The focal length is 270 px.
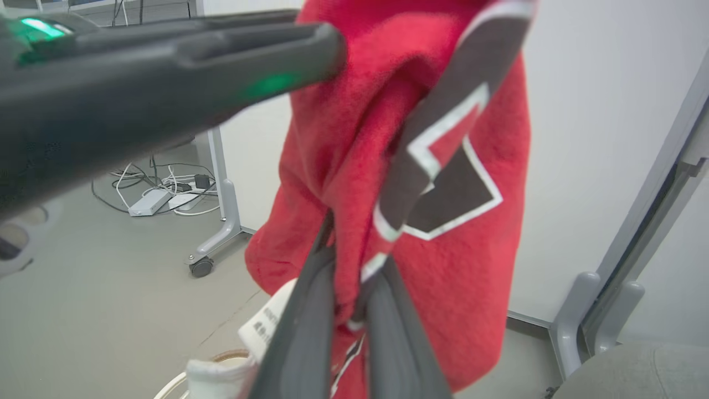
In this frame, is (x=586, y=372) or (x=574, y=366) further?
(x=574, y=366)

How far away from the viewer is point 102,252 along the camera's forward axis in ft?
2.840

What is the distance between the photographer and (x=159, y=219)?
1058mm

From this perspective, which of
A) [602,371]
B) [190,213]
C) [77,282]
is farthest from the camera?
[190,213]

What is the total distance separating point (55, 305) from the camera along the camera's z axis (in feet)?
2.216

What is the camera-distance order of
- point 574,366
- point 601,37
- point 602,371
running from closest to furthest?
1. point 602,371
2. point 601,37
3. point 574,366

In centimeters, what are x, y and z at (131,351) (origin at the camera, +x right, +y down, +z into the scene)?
(-49.9, 35.1, 58.4)

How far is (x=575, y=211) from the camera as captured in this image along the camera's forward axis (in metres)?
0.507

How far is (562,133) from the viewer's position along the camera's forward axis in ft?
1.536

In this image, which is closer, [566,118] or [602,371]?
[602,371]

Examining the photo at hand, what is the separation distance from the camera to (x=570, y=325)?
0.587 metres

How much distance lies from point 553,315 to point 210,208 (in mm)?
1227

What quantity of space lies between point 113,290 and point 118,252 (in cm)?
19.5

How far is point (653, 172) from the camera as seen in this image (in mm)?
435

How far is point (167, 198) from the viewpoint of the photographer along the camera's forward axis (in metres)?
1.165

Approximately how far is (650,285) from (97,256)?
4.795 feet

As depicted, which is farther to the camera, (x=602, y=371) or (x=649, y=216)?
(x=649, y=216)

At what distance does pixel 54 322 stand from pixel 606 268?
127.9 centimetres

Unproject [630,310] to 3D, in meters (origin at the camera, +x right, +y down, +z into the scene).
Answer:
(0.577, 0.239, 0.529)

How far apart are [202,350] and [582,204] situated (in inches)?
33.39

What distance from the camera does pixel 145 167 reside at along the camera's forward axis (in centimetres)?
140.5

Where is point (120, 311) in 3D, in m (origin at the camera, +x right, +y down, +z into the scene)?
(-0.602, 0.300, 0.674)

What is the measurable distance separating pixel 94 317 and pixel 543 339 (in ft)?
3.745
